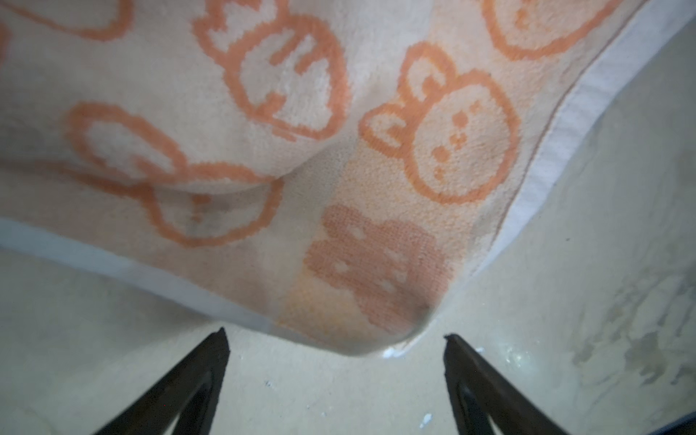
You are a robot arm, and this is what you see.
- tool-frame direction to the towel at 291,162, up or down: Up.
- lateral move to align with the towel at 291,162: 0.6in to the left.
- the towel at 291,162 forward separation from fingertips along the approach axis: 1.0in.
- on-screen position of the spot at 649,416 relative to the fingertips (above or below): Below.
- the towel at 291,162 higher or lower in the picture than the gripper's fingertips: Higher.
